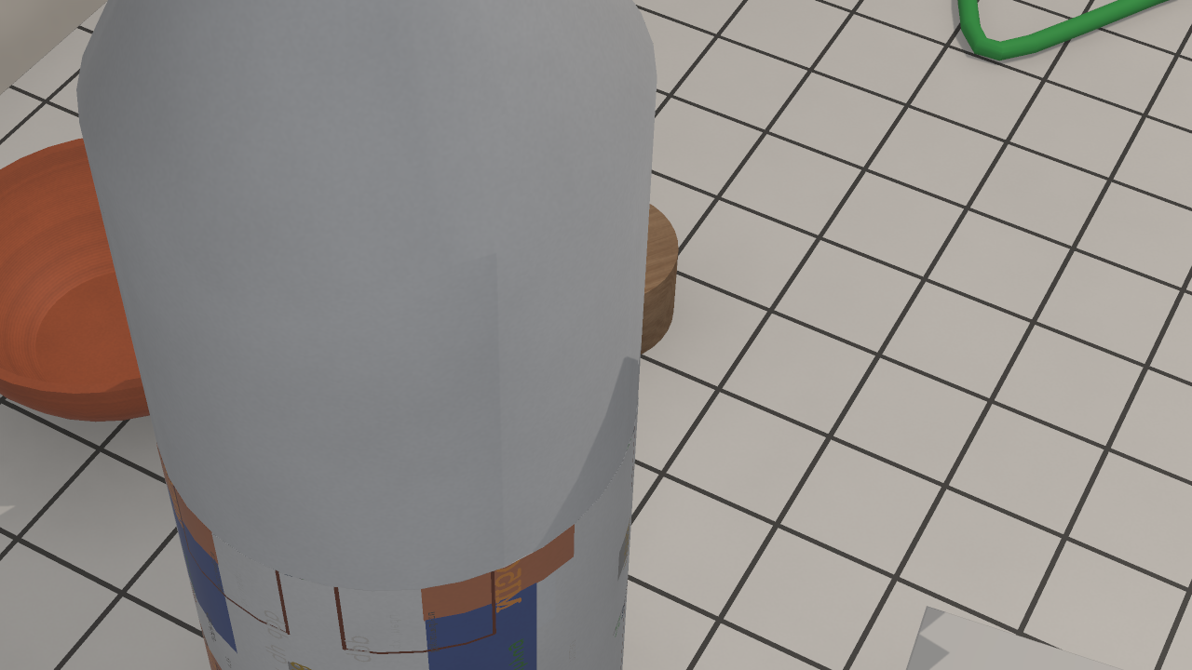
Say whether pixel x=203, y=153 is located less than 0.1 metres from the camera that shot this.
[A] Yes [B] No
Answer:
B
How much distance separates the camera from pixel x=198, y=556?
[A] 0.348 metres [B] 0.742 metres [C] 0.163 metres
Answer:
A
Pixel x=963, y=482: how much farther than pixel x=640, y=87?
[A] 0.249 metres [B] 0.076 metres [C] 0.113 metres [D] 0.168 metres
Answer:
A
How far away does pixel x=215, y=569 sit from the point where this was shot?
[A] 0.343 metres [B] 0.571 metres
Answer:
A
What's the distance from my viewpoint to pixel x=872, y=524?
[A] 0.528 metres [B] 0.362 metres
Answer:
A
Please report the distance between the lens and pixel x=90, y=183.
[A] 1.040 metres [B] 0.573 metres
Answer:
B
